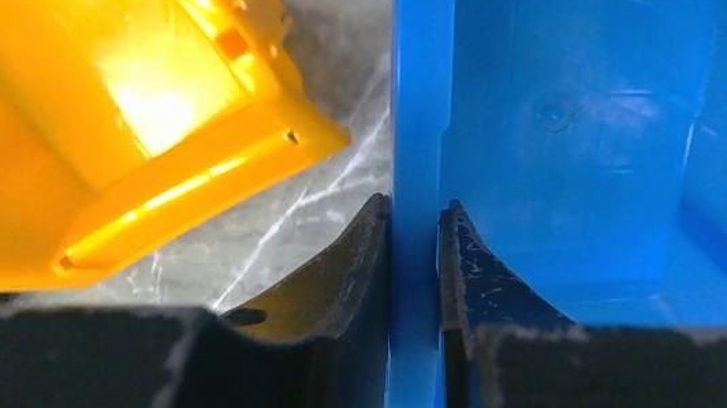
Would the yellow bin seen at (90, 108) be cut away before the middle if you cropped the photo bit by bit from its right side? no
If the robot shifts sideways to the camera's right, does it go toward or away from the yellow bin seen at (90, 108)? away from
